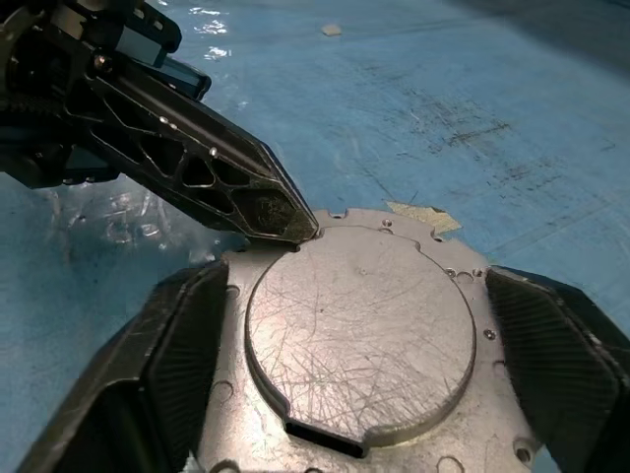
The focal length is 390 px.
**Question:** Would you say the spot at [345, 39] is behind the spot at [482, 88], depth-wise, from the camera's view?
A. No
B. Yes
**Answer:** B. Yes

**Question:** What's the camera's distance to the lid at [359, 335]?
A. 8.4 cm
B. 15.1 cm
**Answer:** A. 8.4 cm

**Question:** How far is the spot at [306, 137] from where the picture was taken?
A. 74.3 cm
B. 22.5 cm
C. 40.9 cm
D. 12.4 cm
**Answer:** B. 22.5 cm

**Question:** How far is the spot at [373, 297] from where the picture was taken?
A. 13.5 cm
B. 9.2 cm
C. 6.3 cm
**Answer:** B. 9.2 cm

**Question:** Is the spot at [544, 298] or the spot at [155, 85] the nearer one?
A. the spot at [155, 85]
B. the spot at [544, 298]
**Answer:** B. the spot at [544, 298]

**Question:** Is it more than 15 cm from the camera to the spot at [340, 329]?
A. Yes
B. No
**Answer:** B. No

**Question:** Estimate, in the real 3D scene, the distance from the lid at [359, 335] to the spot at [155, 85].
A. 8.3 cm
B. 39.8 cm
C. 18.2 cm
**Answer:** A. 8.3 cm

